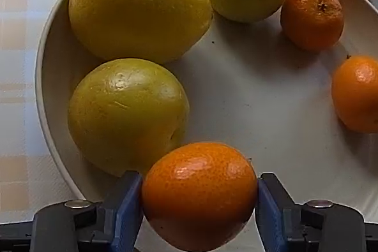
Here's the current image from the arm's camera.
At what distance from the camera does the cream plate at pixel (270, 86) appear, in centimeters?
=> 24.4cm
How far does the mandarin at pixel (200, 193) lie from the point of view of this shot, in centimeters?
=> 12.3cm
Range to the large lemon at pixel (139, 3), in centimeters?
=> 19.1cm
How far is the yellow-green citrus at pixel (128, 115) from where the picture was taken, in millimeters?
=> 168mm
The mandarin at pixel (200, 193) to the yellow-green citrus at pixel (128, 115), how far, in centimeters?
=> 5.4cm
